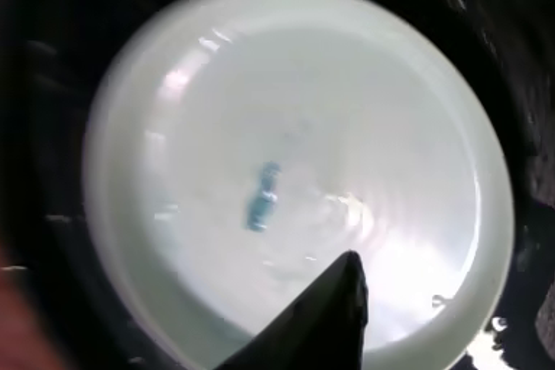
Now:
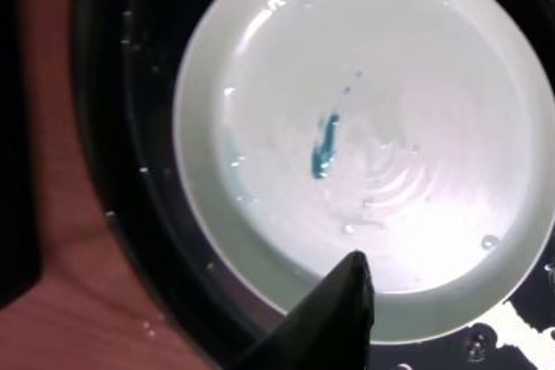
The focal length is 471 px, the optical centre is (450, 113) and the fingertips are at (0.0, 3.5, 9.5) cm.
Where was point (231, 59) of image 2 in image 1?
[158, 102]
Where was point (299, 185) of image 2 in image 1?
[235, 238]
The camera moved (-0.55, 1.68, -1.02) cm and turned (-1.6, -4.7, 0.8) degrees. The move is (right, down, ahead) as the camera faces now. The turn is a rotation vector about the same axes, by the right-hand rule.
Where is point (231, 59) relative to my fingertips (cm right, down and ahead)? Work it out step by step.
In image 1: (158, 102)
Lens distortion: small
Without the rotation = (158, 102) rotated by (1.6, 4.7, -0.8) degrees = (209, 93)
Disparity in y = 93 - 59 = 34 px
Pixels from centre = 93 - 113 = -20 px
Depth = (focal length * move down - pixels from centre * move ahead) / disparity = (471 * 1.68 - (-20) * (-1.02)) / 34 = (791.28 - 20.4) / 34 = 770.88 / 34 = 22.7 cm
Right of the camera = (x - centre x) * depth / focal length = (231 - 450) * 22.7 / 471 = -10.6 cm
Down from the camera = (y - centre y) * depth / focal length = (59 - 113) * 22.7 / 471 = -2.6 cm
From the fingertips = (right, down, depth) - fingertips = (-10.6, -2.6, 22.7) - (0.0, 3.5, 9.5) = (-10.6, -6.1, 13.2) cm
Between the fingers? no
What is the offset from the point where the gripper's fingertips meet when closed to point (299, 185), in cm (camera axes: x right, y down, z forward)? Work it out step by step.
In image 1: (235, 238)
Lens distortion: small
Without the rotation = (235, 238) rotated by (1.6, 4.7, -0.8) degrees = (283, 223)
Disparity in y = 223 - 185 = 38 px
Pixels from centre = 223 - 113 = 110 px
Depth = (focal length * move down - pixels from centre * move ahead) / disparity = (471 * 1.68 - 110 * (-1.02)) / 38 = (791.28 - (-112.2)) / 38 = 903.48 / 38 = 23.8 cm
Right of the camera = (x - centre x) * depth / focal length = (299 - 450) * 23.8 / 471 = -7.6 cm
Down from the camera = (y - centre y) * depth / focal length = (185 - 113) * 23.8 / 471 = 3.6 cm
From the fingertips = (right, down, depth) - fingertips = (-7.6, 3.6, 23.8) - (0.0, 3.5, 9.5) = (-7.6, 0.1, 14.3) cm
Between the fingers? no
